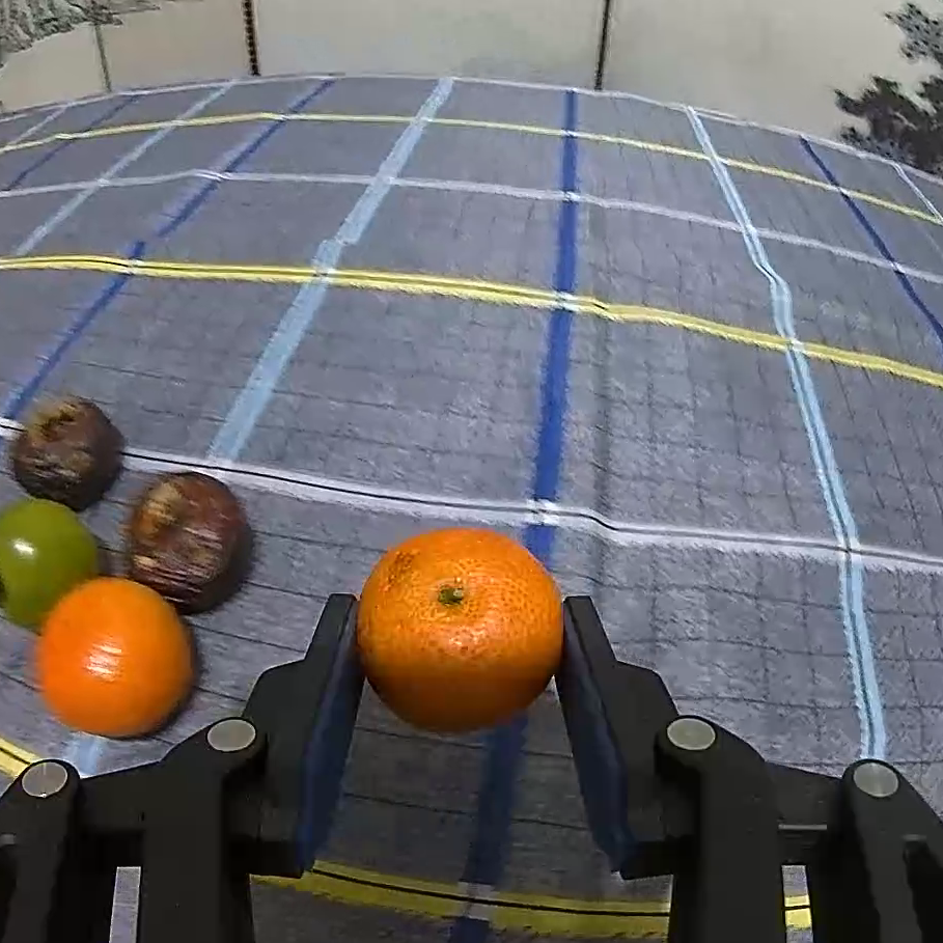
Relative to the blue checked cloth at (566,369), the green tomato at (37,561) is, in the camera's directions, 15.0 cm left, 5.9 cm down and 9.2 cm back.
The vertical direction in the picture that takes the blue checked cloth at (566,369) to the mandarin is down.
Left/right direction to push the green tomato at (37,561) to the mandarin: right.
